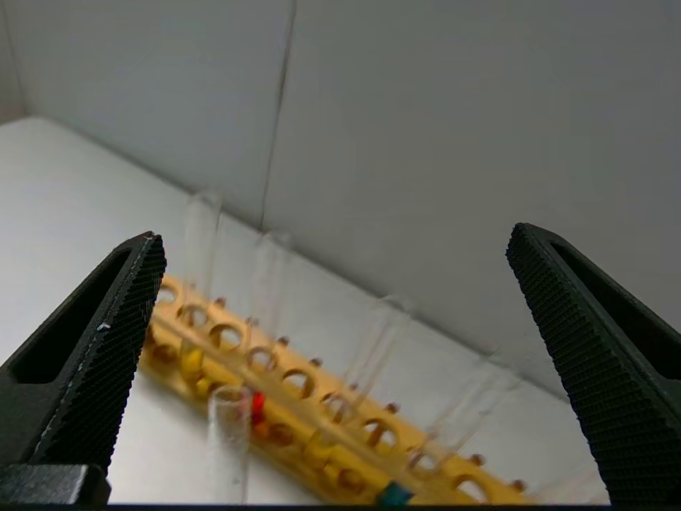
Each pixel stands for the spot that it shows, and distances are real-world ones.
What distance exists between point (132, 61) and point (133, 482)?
17.49 inches

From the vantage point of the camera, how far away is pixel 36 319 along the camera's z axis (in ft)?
1.228

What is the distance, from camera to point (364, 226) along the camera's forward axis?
1.555ft

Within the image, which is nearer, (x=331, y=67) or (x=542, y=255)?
(x=542, y=255)

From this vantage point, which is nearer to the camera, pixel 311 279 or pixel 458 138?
pixel 458 138

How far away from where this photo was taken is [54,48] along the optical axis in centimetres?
56.0

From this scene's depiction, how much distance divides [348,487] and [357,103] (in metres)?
0.311

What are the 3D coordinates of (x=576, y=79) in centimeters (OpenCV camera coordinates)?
(15.9, -11.9, 32.9)

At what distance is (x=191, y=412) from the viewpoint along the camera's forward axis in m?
0.349

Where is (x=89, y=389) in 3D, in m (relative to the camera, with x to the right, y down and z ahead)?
(-0.044, 0.024, 0.077)

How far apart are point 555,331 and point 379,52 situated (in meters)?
0.332

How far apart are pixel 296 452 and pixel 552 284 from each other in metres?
0.274

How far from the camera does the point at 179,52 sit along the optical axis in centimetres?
47.6

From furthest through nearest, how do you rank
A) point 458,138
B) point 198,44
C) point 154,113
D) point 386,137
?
point 154,113, point 198,44, point 386,137, point 458,138

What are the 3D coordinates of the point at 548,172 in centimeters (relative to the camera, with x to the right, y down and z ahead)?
(15.7, -6.3, 36.6)

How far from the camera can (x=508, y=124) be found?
36.3 centimetres

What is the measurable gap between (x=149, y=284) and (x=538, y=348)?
417mm

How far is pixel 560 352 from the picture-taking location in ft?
0.346

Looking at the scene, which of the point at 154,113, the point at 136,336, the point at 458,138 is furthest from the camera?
the point at 154,113

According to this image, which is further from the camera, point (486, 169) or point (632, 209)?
point (486, 169)

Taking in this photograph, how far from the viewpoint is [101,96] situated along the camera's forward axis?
0.564m

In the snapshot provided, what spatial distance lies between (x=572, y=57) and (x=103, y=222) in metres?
0.458

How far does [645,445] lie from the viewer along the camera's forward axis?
0.258ft
